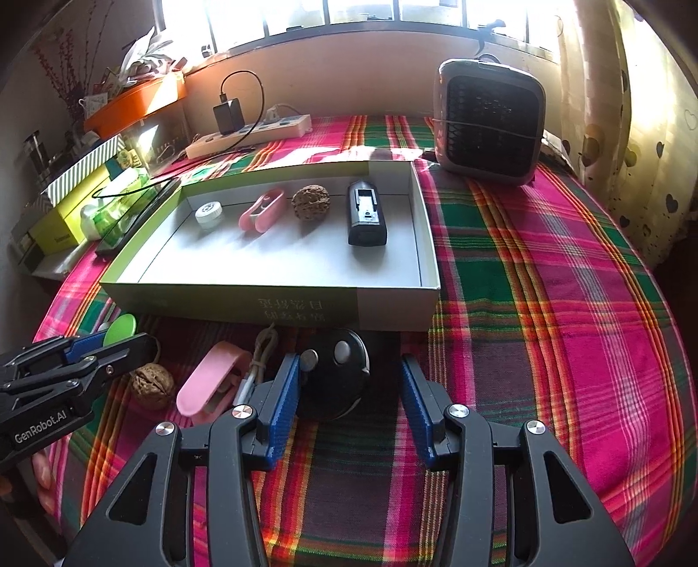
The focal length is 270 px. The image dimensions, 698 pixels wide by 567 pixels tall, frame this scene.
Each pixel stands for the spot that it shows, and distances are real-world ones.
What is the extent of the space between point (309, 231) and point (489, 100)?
0.213m

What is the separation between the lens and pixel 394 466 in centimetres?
10.1

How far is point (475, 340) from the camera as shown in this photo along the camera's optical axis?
0.136 meters

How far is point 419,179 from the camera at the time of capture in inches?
10.04

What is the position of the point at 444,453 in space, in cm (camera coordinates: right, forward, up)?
(2.8, 6.4, -4.6)

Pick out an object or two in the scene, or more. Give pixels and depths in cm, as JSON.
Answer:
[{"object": "pink clip", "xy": [209, 385], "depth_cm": 10.9}, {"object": "small heater", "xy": [488, 127], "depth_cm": 19.6}, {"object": "walnut", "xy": [153, 385], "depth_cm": 11.1}, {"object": "black battery", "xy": [367, 214], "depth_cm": 18.2}]

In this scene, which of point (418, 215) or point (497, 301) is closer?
point (497, 301)

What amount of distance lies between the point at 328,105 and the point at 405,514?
635 mm

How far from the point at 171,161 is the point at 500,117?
2.078 ft

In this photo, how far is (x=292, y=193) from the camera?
24.0 centimetres

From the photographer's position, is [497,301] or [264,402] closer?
[264,402]

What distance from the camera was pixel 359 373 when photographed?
105 millimetres

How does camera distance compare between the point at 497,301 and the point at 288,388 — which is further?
the point at 497,301

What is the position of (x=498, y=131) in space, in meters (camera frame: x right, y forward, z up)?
(0.147, 0.196, 0.156)

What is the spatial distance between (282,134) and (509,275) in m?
0.407

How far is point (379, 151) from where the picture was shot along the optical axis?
309 millimetres

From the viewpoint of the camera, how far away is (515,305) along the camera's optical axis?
0.147 meters

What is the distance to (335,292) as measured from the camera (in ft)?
0.405
